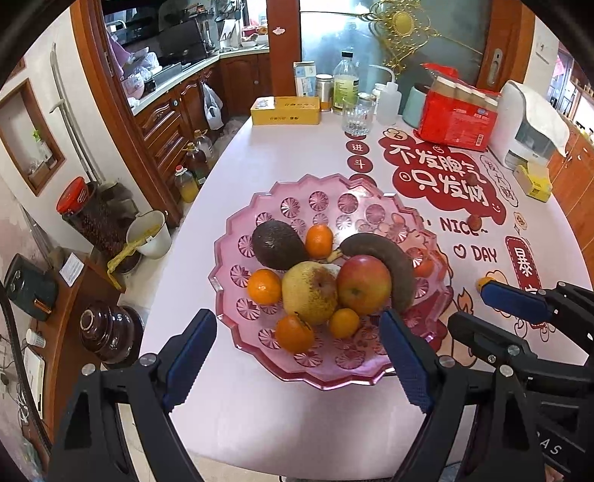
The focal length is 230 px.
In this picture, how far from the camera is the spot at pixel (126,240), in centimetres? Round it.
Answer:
107
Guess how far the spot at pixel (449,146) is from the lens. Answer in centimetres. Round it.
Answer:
55
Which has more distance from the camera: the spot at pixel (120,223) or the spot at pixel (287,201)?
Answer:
spot at pixel (120,223)
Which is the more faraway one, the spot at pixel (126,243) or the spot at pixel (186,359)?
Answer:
spot at pixel (126,243)
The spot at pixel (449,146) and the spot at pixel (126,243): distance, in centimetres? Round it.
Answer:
153
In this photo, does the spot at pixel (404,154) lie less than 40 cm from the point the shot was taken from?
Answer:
No.
